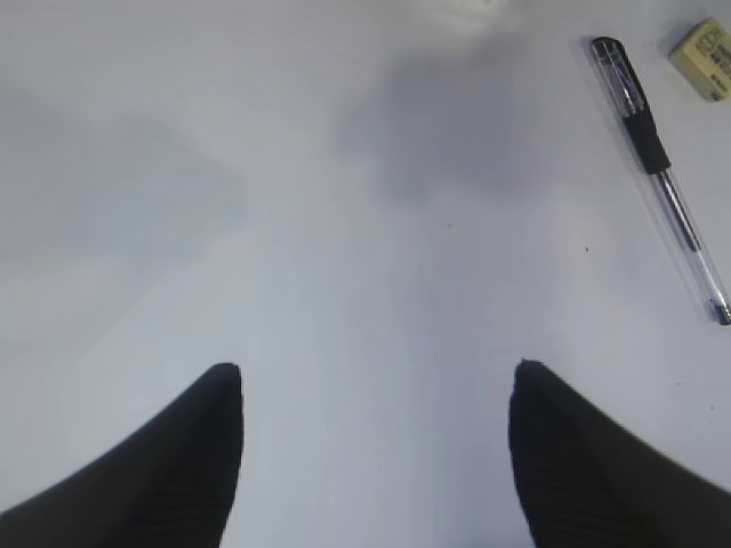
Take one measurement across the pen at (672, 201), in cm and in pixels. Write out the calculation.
Physical size ≈ 14.9 cm
Edge pixels: (603, 38), (725, 324)
Size in the image = √((725 - 603)² + (324 - 38)²) = 311 px
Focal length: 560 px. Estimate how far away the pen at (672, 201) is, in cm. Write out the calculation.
Distance = focal length · physical size / size in the image = 560 · 14.9 / 311 = 26.8 cm
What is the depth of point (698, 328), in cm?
27.9
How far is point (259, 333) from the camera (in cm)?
26.0
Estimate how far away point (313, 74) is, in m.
0.254
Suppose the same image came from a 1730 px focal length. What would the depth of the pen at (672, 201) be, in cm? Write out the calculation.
Distance = focal length · physical size / size in the image = 1730 · 14.9 / 311 = 82.9 cm
